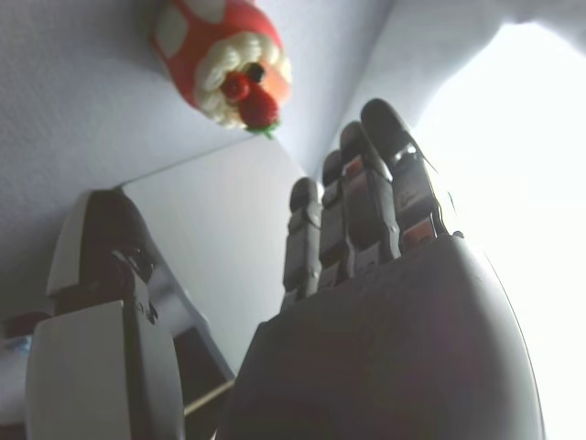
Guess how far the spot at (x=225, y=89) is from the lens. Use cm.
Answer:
Approximately 15.7 cm
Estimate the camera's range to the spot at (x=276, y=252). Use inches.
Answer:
Approximately 9.5 in
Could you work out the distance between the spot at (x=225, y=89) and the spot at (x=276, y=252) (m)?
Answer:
Approximately 0.125 m
